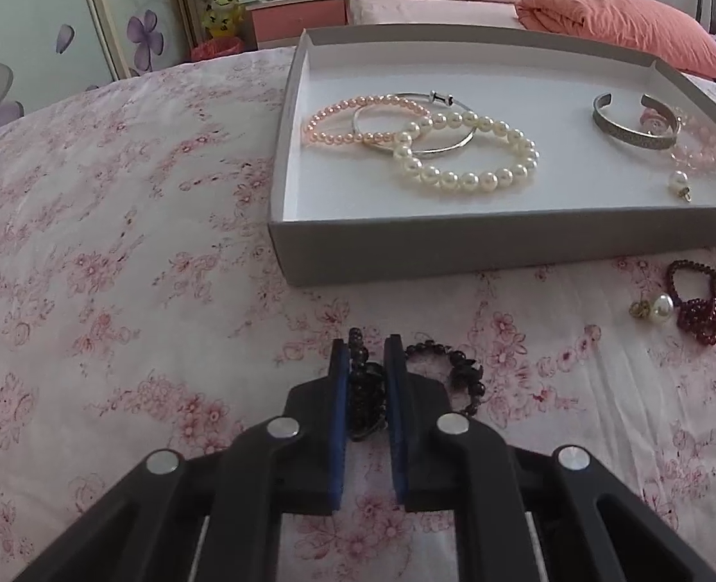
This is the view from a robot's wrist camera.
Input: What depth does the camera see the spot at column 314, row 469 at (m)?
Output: Roughly 0.069 m
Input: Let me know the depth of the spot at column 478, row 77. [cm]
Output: Roughly 24.6 cm
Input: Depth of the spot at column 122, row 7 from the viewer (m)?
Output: Roughly 1.010 m
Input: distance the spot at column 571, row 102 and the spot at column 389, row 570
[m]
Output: Roughly 0.291 m
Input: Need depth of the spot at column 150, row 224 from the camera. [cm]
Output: Roughly 17.8 cm
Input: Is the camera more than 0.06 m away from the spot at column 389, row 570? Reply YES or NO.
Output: YES
